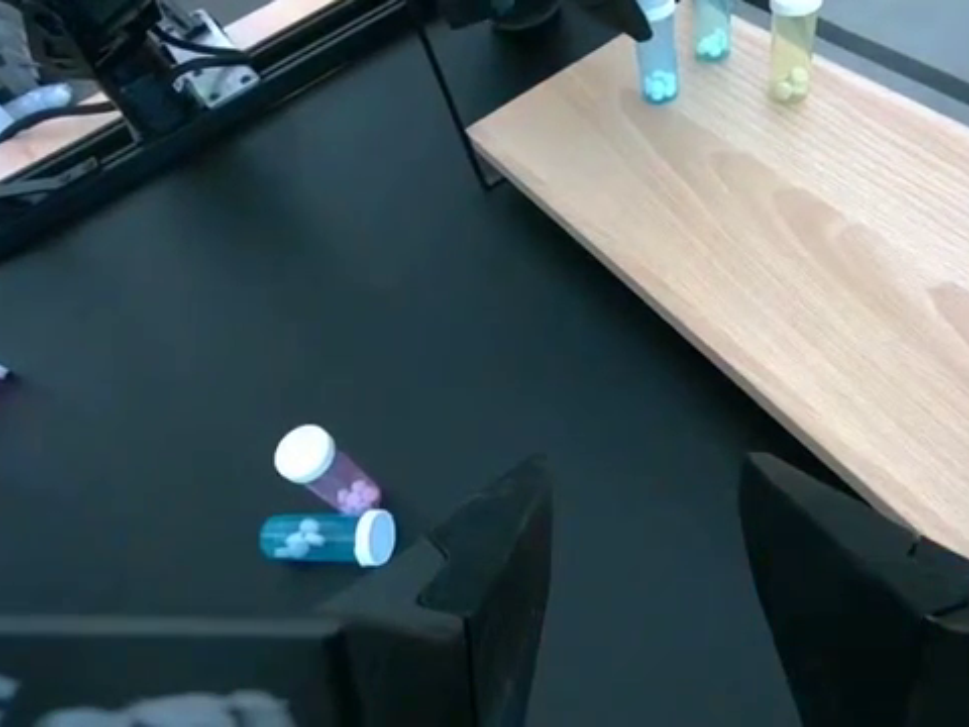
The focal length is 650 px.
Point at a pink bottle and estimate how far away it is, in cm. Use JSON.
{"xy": [311, 465], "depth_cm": 29.0}
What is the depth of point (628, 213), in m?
0.36
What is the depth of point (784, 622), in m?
0.09
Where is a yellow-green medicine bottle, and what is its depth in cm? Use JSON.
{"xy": [792, 53], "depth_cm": 36.8}
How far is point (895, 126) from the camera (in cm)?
35.6
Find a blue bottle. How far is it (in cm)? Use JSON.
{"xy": [307, 538], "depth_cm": 31.8}
